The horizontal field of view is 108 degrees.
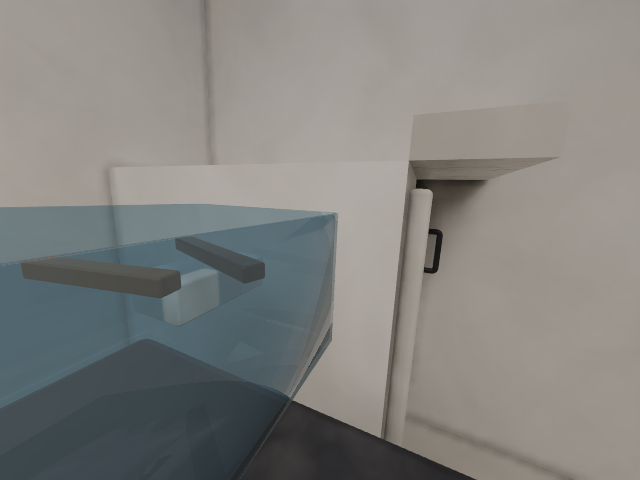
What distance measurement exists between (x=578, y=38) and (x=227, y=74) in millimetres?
1268

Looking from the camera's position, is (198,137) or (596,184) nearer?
(596,184)

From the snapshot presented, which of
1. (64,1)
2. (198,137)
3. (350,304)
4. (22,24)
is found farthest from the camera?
(198,137)

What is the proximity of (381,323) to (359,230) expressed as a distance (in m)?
0.212

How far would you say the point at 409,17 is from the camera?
792mm

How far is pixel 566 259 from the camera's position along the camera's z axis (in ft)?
2.382

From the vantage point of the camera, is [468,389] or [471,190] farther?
[468,389]

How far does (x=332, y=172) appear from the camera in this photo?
0.510m

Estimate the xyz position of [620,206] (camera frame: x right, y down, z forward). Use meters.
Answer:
(0.848, -0.095, 0.661)

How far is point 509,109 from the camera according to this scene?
0.375m

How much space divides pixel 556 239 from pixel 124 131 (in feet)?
5.017

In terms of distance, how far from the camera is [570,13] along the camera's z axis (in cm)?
64.3

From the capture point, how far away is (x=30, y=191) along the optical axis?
685 mm

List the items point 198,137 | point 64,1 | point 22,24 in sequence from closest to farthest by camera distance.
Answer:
point 22,24
point 64,1
point 198,137

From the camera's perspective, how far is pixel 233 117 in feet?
3.751

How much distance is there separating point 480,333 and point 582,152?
0.643m

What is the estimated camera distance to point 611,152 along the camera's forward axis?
652mm

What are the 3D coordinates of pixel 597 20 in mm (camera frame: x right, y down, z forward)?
(740, -586, 625)

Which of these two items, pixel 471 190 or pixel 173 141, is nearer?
pixel 471 190

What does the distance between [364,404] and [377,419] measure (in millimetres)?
43

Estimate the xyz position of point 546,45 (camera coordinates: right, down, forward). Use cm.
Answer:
(64.9, -55.7, 67.1)

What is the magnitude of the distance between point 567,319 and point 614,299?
12.6 centimetres

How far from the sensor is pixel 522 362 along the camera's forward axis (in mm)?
815
